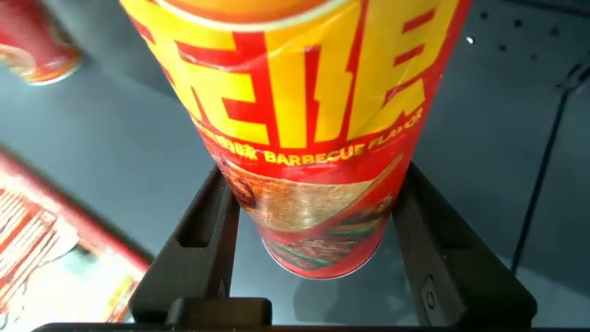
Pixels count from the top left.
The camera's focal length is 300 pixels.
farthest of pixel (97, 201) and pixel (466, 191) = pixel (97, 201)
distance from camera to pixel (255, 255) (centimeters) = 21.9
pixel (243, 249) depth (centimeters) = 22.1
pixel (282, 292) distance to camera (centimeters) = 20.5
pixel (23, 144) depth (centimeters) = 31.1
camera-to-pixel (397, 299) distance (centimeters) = 19.3
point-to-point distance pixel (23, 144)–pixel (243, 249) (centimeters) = 27.3
